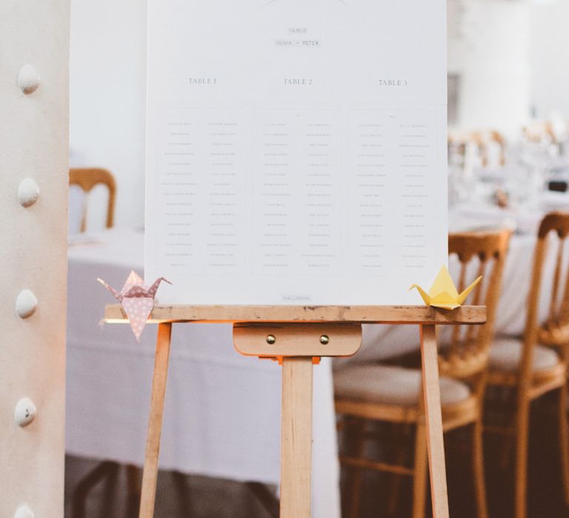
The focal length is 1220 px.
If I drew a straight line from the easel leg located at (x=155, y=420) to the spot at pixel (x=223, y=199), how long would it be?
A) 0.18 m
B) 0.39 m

B

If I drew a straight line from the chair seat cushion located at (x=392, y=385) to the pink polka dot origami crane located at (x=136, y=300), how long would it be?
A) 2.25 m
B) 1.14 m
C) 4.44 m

B

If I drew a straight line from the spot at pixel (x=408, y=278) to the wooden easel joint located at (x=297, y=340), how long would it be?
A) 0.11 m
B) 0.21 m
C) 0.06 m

B

